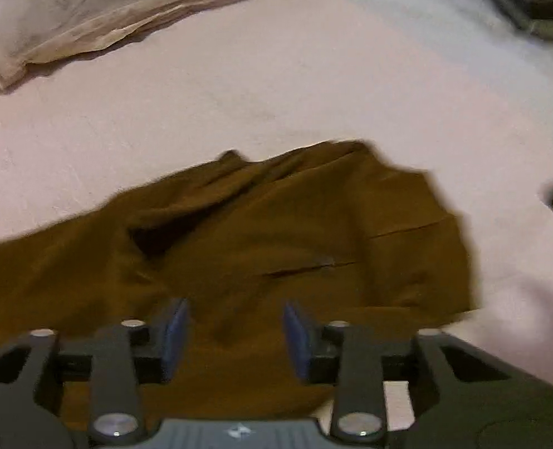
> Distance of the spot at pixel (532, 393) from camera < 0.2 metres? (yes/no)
Yes.
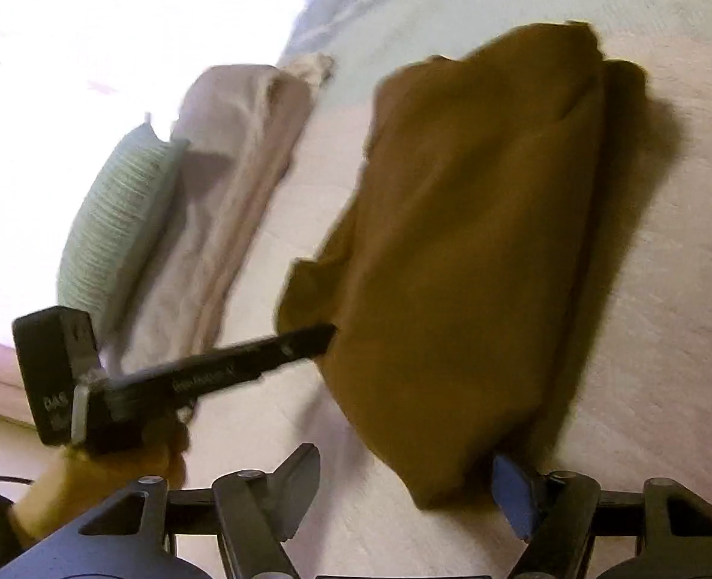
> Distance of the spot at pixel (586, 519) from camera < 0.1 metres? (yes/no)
Yes.
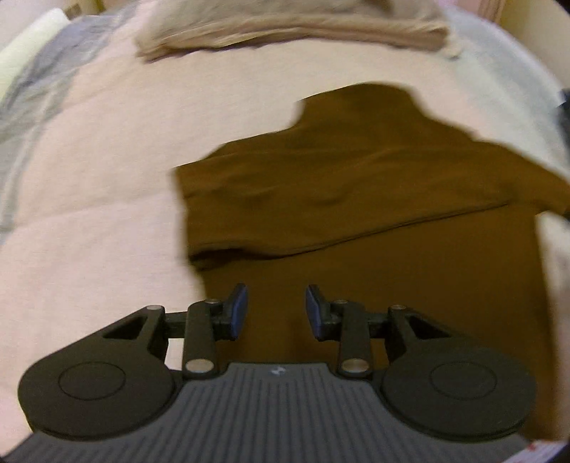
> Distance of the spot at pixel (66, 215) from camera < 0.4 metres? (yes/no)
Yes.
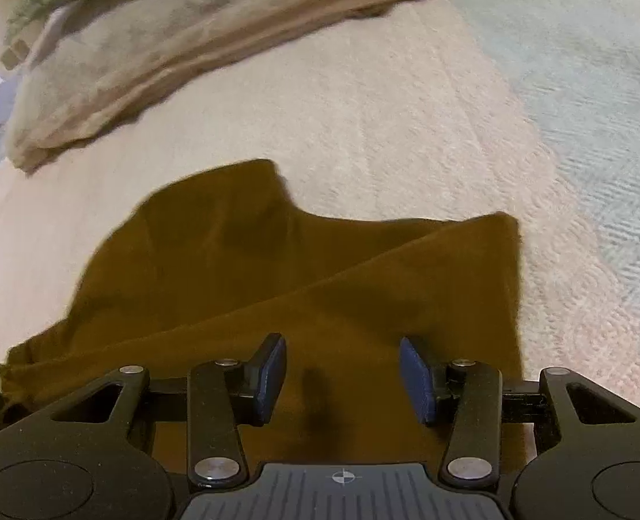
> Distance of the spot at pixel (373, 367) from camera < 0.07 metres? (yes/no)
No.
